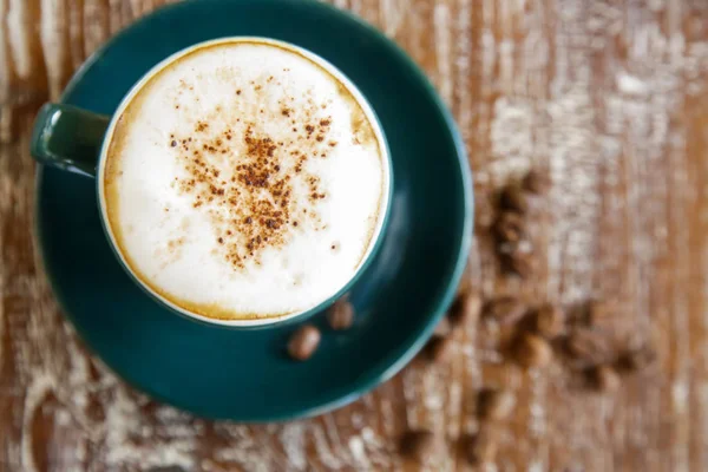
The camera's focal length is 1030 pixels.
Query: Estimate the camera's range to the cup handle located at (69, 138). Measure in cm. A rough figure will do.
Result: 31
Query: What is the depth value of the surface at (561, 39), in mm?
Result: 398
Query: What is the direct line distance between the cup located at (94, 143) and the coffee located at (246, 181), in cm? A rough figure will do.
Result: 5
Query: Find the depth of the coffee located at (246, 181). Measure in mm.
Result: 305
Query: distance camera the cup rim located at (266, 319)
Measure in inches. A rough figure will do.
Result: 12
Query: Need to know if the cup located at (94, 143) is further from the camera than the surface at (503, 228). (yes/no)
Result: No
